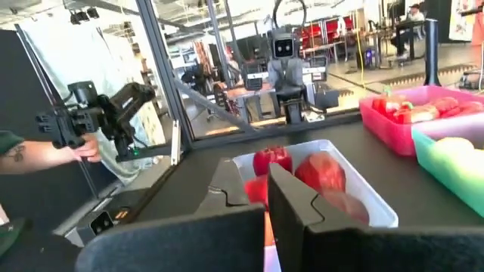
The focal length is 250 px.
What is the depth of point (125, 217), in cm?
48.9
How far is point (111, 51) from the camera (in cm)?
312.3
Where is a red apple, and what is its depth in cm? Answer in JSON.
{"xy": [274, 155], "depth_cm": 43.9}
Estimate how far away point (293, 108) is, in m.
0.73
